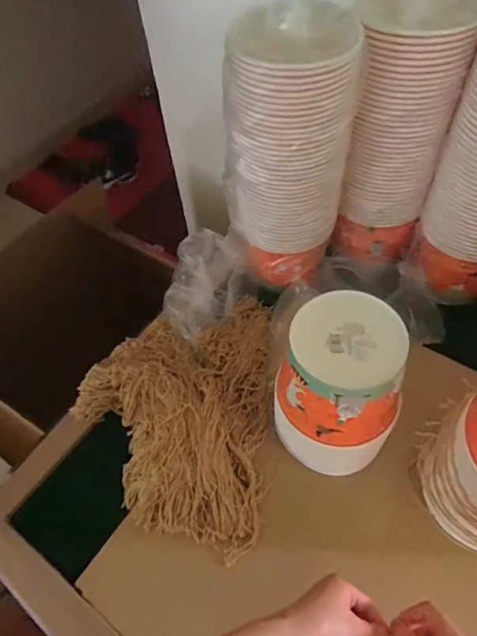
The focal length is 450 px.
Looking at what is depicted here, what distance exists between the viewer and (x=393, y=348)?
0.48 m

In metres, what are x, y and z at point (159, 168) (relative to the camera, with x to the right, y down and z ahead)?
(-0.386, -0.729, 2.226)

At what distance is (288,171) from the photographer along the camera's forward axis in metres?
0.61

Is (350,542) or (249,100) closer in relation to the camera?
(249,100)

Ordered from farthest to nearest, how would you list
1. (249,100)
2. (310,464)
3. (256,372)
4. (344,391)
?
(256,372) > (310,464) > (249,100) > (344,391)

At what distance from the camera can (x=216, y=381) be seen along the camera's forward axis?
2.298ft

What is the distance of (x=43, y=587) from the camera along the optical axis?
676 millimetres

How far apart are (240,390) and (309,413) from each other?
0.20 m

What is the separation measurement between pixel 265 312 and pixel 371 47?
429mm

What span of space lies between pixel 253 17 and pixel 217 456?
55.7 cm

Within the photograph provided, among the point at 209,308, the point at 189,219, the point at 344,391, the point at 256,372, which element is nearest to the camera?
the point at 344,391

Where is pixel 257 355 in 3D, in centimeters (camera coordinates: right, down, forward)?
(3.0, 6.1, 73.0)

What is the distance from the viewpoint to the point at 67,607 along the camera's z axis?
0.68 metres

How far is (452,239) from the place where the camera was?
706 mm

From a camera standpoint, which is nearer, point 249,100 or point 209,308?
point 249,100

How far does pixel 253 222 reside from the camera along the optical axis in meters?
0.70

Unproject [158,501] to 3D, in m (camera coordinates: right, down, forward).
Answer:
(-0.112, 0.258, 0.628)

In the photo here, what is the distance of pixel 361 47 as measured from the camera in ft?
1.78

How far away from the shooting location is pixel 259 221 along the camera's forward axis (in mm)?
692

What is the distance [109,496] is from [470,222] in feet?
2.33

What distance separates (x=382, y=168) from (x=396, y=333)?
294 millimetres

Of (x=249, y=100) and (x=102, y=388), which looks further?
(x=102, y=388)

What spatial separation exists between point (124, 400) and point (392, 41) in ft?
1.99
